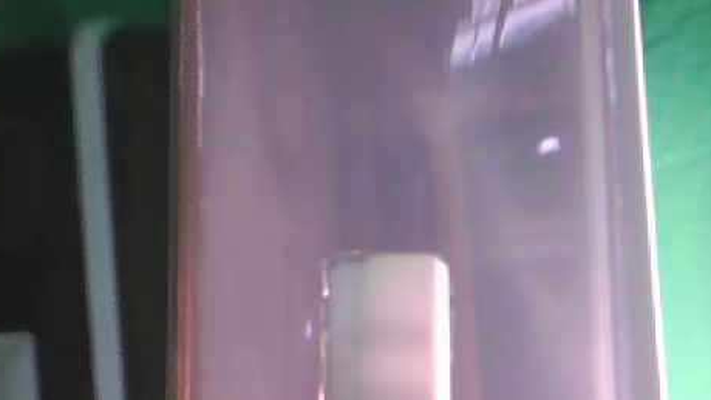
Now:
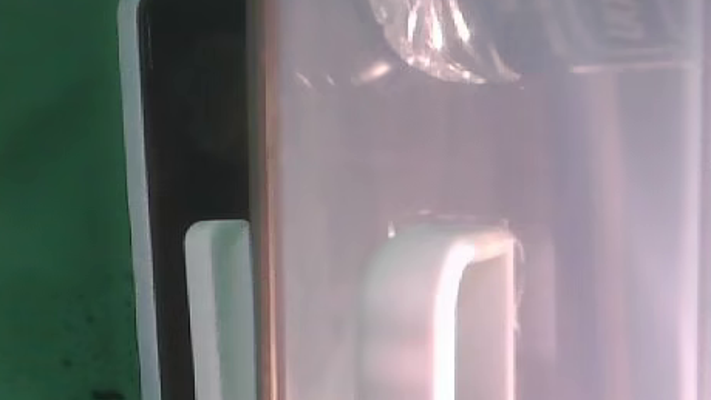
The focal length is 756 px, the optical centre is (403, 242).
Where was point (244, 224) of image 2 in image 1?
[30, 338]
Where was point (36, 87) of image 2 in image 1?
out of view
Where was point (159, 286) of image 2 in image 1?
out of view
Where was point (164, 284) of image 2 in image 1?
out of view
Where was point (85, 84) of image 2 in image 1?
out of view
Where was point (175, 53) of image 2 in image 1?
out of view
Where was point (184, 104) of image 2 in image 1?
out of view
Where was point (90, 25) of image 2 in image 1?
out of view
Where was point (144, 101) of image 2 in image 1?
out of view
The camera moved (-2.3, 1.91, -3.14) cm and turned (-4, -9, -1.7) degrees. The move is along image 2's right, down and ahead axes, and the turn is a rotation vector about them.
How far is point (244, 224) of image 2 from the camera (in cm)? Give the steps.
Match in image 1: (30, 338)
Lens distortion: small
Corrected for the turn = (30, 338) rotated by (4, 9, 1.7) degrees = (168, 272)
Disparity in x = 168 - 244 = -76 px
Pixels from centre = 168 - 403 = -235 px
Depth = (focal length · move right - pixels from centre · move ahead) / disparity = (756 · (-2.3) - (-235) · (-3.14)) / (-76) = (-1738.8 - 737.9) / (-76) = -2476.7 / (-76) = 32.6 cm
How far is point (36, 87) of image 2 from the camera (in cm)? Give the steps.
Match in image 1: out of view, so can't triangulate
Depth by eye ≈ 31.3 cm
